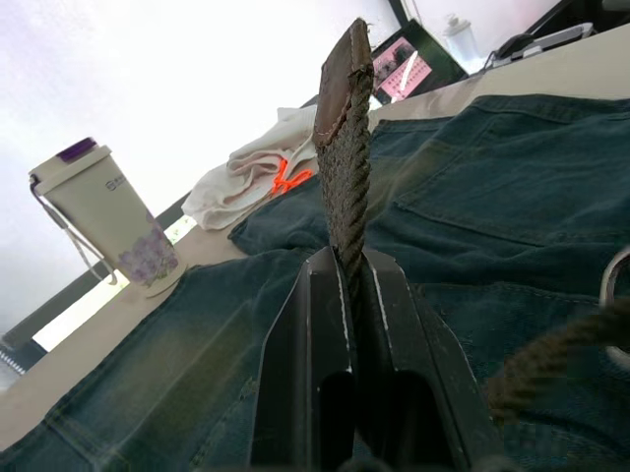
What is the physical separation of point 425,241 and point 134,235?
0.329m

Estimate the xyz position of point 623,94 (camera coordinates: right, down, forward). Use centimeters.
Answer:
(26.1, -11.9, 32.2)

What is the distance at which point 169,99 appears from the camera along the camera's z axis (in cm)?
82.3

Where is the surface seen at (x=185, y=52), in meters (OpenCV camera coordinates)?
(-0.287, -0.410, 0.858)

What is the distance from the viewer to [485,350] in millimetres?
176

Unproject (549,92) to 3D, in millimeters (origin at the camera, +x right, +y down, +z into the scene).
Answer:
(246, -150, 400)

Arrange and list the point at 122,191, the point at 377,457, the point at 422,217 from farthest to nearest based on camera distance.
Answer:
the point at 122,191, the point at 422,217, the point at 377,457

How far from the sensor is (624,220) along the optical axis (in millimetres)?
190

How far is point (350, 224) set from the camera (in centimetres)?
8.1

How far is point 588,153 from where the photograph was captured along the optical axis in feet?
0.894

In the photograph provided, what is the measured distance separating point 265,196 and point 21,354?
18.49 inches

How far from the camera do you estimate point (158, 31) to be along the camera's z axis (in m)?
0.823

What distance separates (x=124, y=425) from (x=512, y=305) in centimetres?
27.0

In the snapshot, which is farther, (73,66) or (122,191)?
(73,66)

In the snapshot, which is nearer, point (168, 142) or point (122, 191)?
point (122, 191)

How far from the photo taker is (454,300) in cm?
20.4

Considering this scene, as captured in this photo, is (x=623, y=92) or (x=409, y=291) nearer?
(x=409, y=291)

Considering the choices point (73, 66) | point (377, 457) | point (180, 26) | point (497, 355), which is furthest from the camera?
point (180, 26)

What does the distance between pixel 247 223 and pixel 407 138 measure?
8.59 inches

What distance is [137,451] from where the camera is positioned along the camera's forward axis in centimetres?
23.4

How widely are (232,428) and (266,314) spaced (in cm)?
8.3

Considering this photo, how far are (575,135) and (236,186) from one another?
1.502 ft

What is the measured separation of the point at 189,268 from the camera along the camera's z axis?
47.4 centimetres
